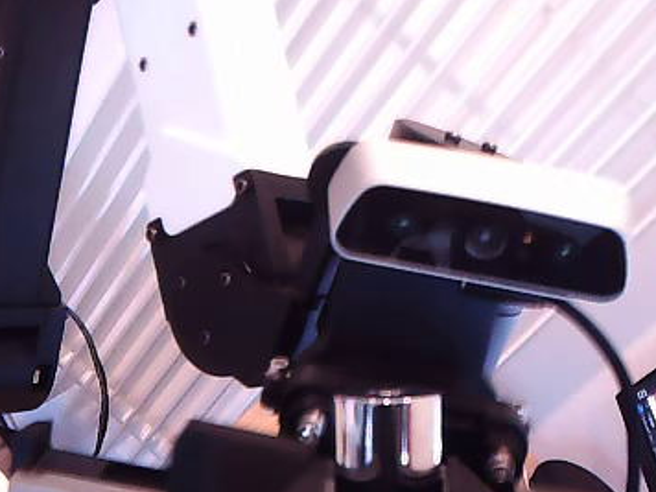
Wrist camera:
Prompt: which one is more distant the spot at pixel 577,46 or the spot at pixel 4,94
A. the spot at pixel 577,46
B. the spot at pixel 4,94
Response: A

Prompt: How much farther than the spot at pixel 433,319 is the spot at pixel 52,131 from the camera?
A. 20 centimetres
B. 10 centimetres
C. 41 centimetres
D. 86 centimetres
Response: A

Prompt: please estimate depth for the spot at pixel 421,478
A. 12 centimetres
B. 18 centimetres
Response: A

